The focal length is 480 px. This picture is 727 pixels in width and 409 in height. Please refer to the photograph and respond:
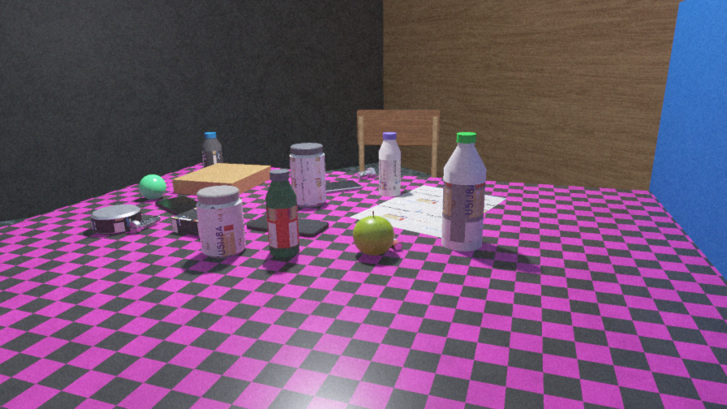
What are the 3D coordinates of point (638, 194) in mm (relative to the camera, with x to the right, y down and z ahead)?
(616, -23, 1074)

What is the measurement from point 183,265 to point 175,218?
164 mm

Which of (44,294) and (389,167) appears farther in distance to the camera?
(389,167)

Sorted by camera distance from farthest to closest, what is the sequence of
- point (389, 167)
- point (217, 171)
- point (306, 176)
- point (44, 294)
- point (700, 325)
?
point (217, 171) > point (389, 167) > point (306, 176) > point (44, 294) > point (700, 325)

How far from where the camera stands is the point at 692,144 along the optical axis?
842 mm

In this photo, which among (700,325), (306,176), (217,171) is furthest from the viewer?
(217,171)

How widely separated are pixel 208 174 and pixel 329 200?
0.33 meters

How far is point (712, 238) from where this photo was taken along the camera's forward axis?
71.9 centimetres

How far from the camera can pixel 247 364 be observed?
49.6 centimetres

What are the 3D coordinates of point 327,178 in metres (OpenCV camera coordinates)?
(-0.095, -0.067, 1.262)

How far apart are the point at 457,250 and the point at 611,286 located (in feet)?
0.75

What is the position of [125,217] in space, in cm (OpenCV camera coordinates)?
(-43.7, 2.5, 87.9)

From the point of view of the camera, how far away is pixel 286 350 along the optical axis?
51.8 centimetres

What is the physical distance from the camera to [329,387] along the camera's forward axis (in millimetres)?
459

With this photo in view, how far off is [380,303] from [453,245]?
21.3 centimetres

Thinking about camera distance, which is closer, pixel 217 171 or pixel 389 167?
pixel 389 167

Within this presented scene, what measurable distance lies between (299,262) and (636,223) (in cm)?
62.5

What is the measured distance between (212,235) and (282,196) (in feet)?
0.41

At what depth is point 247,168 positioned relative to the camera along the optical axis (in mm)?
1239

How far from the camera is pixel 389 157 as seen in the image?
3.490 ft

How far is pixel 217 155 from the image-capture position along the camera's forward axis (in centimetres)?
130.7

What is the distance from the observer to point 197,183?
3.671 ft

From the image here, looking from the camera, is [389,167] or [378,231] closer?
[378,231]
